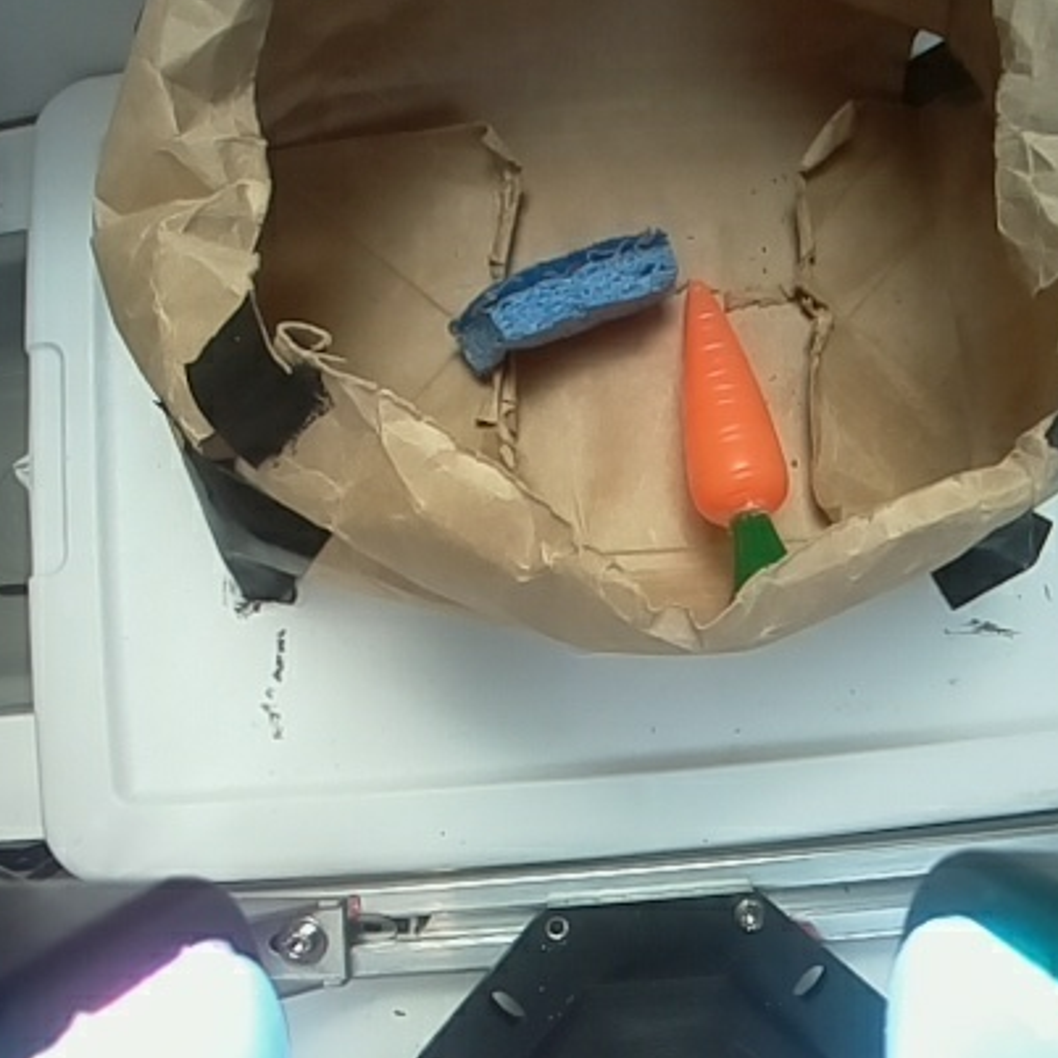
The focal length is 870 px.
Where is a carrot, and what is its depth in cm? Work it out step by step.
Position in the image: (727, 419)
Endpoints: (685, 445), (768, 419)
Apparent size = sqrt((768 - 685)**2 + (445 - 419)**2) = 87 px
Real size ~ 2.6 cm
Depth = focal length * real size / apparent size = 870 * 2.6 / 87 = 26.0 cm
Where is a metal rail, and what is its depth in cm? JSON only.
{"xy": [856, 893], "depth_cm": 28.3}
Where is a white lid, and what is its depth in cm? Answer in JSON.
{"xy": [540, 751], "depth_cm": 29.0}
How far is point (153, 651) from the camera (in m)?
0.298
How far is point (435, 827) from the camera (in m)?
0.289
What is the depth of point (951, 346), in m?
0.289
